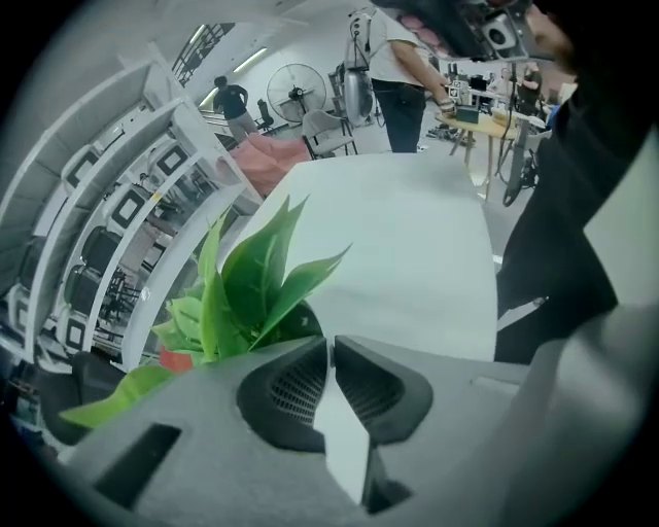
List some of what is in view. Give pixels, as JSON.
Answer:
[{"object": "plant", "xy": [246, 289]}]

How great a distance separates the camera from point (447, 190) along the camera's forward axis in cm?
29.2

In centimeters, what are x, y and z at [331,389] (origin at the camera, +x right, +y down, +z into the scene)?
(0.1, 18.7, 18.4)

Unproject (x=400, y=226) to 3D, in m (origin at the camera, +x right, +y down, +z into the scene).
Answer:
(0.135, -0.063, 0.284)

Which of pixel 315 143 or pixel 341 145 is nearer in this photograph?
pixel 341 145

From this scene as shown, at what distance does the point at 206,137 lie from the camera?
0.790 metres

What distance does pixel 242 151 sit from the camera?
1.391 meters

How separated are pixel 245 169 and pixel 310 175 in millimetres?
1229

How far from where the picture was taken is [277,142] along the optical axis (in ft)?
4.918

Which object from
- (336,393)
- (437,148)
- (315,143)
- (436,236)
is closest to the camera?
(336,393)

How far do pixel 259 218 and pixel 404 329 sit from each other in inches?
18.39

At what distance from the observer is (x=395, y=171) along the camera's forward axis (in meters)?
0.375

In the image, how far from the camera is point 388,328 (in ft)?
0.670

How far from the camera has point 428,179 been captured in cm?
32.6

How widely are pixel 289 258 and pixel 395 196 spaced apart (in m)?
0.279

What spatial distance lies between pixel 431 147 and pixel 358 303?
258.3 centimetres

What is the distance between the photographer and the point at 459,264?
8.36 inches

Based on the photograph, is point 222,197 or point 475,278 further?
point 222,197
